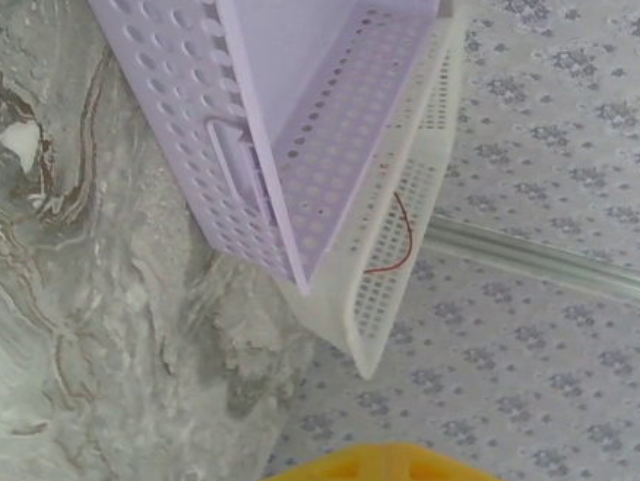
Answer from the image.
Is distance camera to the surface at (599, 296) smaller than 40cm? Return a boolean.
false
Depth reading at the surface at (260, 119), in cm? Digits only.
26.2
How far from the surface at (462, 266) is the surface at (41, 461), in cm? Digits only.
72.6
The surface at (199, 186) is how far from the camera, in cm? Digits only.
35.1
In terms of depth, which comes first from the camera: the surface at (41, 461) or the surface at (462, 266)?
surface at (41, 461)
